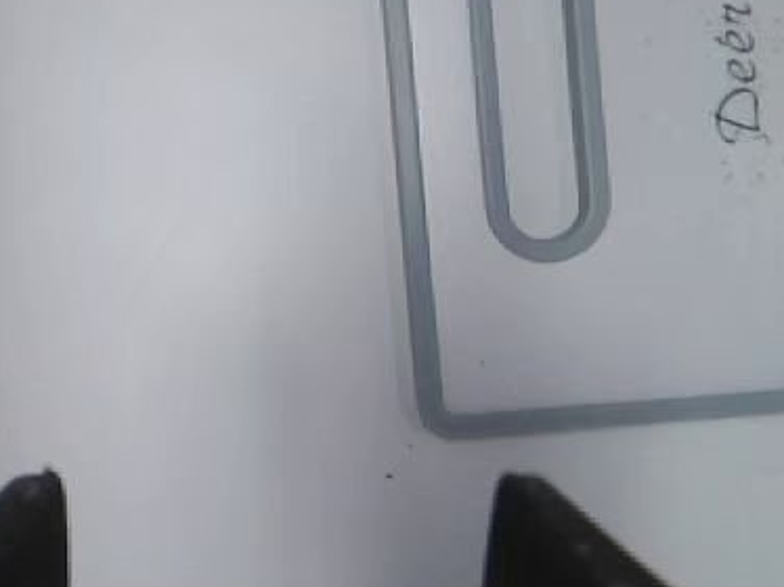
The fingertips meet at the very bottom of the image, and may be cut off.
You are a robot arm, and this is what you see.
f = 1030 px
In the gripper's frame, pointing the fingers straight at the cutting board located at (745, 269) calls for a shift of 0.158 m right and 0.044 m down.
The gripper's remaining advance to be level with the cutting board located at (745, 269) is 0.222 m.
